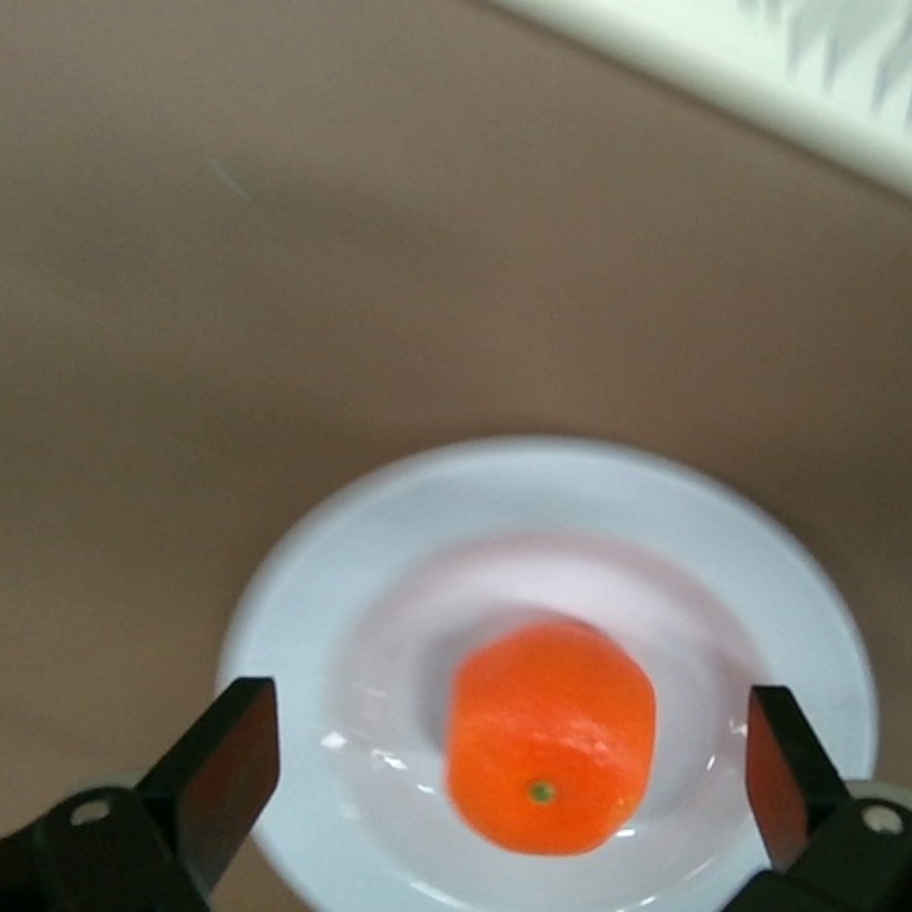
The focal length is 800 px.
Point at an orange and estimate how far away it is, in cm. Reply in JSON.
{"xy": [550, 711], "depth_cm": 25.4}
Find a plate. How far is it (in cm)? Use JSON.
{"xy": [472, 540], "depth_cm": 27.2}
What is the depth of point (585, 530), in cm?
26.9
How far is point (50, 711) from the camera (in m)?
0.31
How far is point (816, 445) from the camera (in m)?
0.27
